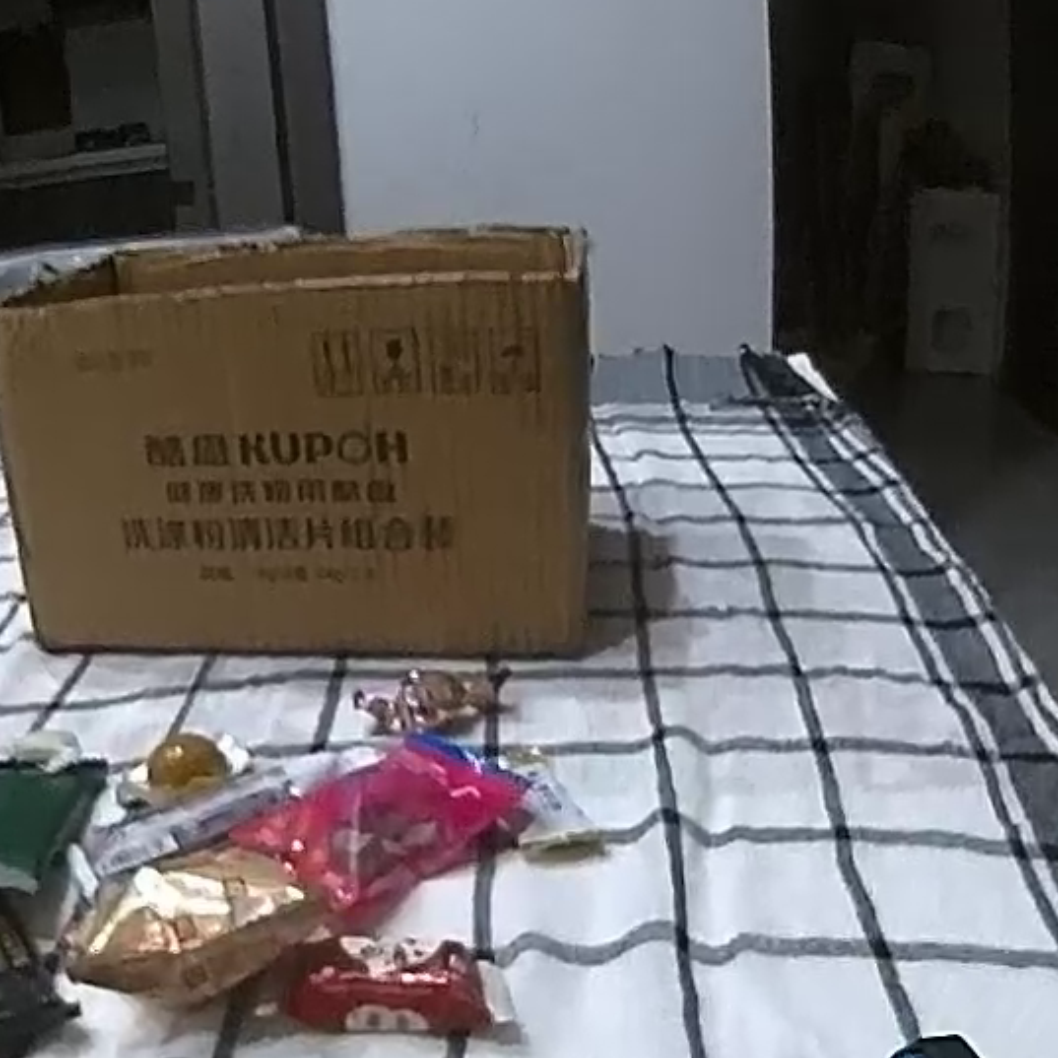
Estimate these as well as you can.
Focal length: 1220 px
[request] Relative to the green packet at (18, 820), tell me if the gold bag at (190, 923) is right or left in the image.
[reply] right
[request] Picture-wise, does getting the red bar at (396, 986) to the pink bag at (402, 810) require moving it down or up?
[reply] up
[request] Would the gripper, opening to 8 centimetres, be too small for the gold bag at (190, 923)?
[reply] No.
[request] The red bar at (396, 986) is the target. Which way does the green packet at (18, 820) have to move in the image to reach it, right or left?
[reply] right
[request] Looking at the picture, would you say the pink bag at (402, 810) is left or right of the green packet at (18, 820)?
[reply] right
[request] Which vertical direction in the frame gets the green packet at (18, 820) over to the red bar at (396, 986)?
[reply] down
